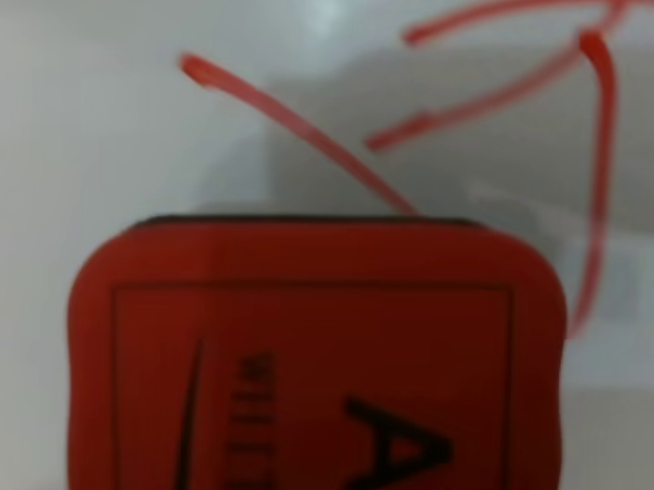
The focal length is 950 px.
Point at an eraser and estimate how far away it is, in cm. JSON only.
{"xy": [312, 453], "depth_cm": 11.8}
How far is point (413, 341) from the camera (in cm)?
11.7
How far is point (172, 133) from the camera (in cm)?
16.9
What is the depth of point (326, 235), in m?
0.117
